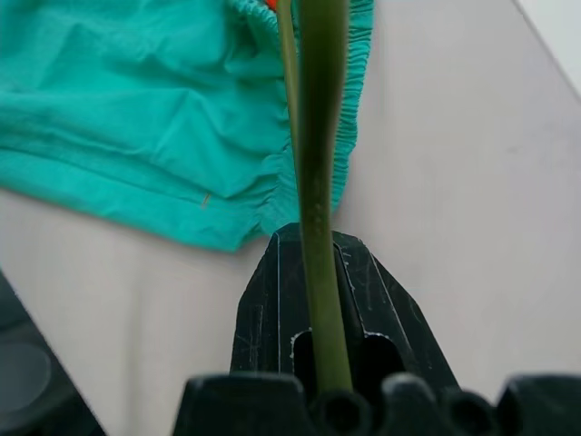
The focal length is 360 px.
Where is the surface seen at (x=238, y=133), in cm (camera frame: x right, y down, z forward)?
(-2.3, -3.8, 16.5)

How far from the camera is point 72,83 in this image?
0.175m

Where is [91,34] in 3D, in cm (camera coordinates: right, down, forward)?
(-10.2, -9.3, 18.2)

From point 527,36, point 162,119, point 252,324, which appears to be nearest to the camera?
point 252,324

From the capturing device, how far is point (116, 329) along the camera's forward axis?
0.178 meters

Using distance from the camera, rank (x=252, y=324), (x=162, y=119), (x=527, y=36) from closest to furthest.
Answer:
(x=252, y=324), (x=162, y=119), (x=527, y=36)

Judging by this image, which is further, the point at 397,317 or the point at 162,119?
the point at 162,119

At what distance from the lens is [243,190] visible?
0.163 meters

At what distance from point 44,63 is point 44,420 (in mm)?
283

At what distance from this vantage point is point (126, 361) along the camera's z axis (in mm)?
179

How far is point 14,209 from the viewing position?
0.568 ft

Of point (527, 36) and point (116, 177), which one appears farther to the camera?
point (527, 36)

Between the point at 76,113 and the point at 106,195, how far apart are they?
4.0cm

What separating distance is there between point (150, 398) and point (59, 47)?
185mm

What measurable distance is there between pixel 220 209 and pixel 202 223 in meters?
0.013

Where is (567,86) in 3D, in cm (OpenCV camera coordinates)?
(20.3, -9.4, 25.8)

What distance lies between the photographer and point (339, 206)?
0.201 meters

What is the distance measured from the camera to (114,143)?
16.0cm

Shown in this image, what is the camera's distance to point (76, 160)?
17.0 cm

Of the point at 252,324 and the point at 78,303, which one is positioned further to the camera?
the point at 78,303

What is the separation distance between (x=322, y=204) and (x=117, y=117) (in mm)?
135

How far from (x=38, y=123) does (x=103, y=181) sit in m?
0.041

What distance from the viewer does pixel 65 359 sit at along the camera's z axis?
0.574 ft
